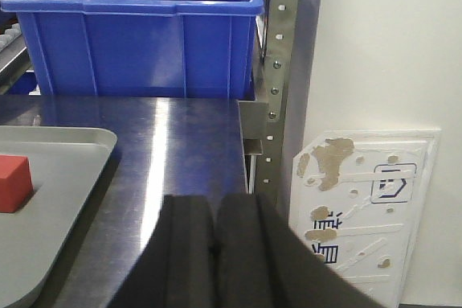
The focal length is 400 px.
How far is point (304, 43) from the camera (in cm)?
81.0
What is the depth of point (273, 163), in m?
0.79
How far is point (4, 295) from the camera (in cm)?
26.0
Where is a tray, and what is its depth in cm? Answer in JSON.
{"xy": [78, 175], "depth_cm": 38.8}
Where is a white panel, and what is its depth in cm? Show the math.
Pixel: (367, 207)
Opposite edges: (291, 191), (419, 221)
Size in pixels = √((419 - 291)² + (221 - 191)²) = 131 px
Actual size ≈ 31.2 cm
Distance from the camera = focal length · actual size / size in pixels = 400 · 31.2 / 131 = 95.3 cm
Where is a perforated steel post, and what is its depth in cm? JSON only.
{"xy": [279, 55], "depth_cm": 69.8}
